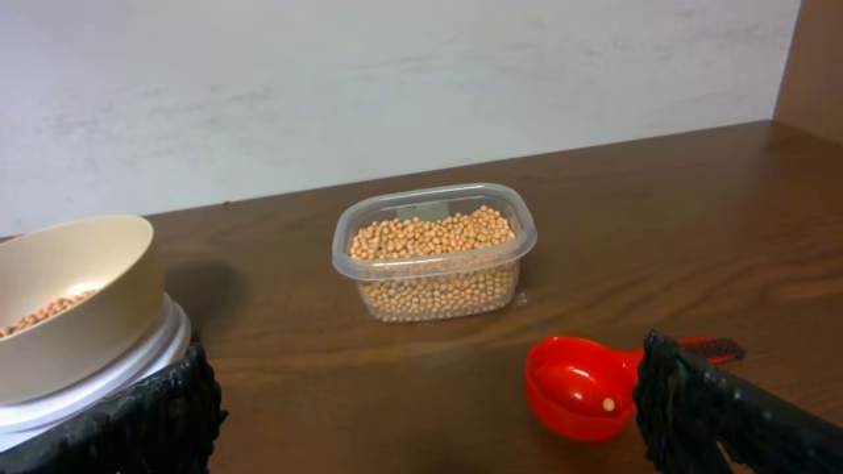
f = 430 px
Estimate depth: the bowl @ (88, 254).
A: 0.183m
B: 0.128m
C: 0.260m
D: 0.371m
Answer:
D
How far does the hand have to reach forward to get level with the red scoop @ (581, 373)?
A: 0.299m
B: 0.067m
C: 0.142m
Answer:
C
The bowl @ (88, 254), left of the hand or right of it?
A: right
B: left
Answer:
B
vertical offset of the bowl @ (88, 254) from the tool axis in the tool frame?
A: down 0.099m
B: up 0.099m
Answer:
A
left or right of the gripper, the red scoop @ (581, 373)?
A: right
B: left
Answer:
A
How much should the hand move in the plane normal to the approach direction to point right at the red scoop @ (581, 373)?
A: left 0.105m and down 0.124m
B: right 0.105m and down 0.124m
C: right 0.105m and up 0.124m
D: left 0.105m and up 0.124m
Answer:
B
